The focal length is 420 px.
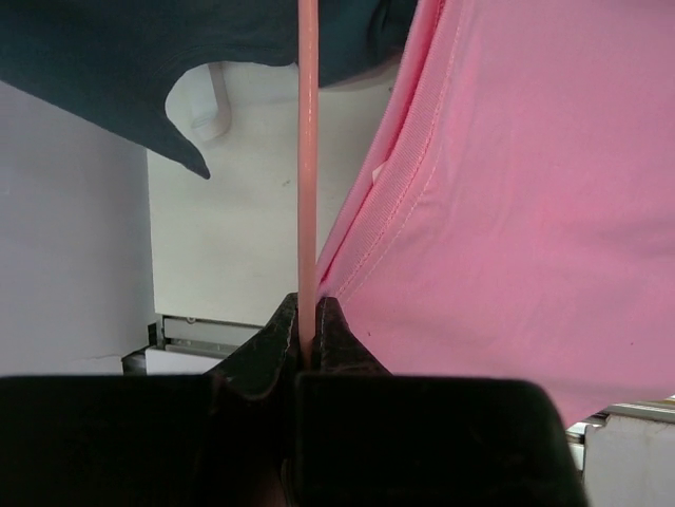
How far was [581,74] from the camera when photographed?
22.6 centimetres

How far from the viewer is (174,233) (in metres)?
0.421

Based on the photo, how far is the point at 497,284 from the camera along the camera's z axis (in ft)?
0.791

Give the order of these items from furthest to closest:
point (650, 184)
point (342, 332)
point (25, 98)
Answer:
point (25, 98) → point (650, 184) → point (342, 332)

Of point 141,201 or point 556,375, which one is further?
point 141,201

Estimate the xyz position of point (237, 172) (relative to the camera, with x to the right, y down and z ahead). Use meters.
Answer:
(-0.086, -0.079, 0.388)

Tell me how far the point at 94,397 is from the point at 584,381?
0.278m

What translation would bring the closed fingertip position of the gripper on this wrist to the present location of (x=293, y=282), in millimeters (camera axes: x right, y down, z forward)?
(-28, 6, 234)

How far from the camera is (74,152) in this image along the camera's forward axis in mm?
379

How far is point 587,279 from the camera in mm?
240

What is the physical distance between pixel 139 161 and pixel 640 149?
0.420 m

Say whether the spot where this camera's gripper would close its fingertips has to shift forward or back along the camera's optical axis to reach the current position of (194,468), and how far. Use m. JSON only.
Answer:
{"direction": "back", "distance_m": 0.109}

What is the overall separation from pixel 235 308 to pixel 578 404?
294 mm

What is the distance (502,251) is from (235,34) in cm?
20.6

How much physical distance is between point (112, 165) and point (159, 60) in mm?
234

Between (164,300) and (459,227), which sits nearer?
(459,227)

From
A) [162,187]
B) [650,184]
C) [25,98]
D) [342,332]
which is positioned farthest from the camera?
[162,187]

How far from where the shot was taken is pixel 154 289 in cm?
43.9

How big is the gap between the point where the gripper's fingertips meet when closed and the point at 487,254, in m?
0.134

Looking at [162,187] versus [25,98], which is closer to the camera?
[25,98]

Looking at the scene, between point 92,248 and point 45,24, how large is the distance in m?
0.278

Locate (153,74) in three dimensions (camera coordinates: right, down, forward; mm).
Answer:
(-96, -99, 223)

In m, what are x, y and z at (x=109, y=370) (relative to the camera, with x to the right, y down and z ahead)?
(-0.233, 0.119, 0.435)

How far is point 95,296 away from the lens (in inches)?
16.15

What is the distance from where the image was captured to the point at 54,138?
0.361 meters

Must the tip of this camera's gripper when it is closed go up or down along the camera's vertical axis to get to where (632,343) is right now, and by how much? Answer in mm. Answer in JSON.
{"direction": "down", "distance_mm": 33}

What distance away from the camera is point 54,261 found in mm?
368
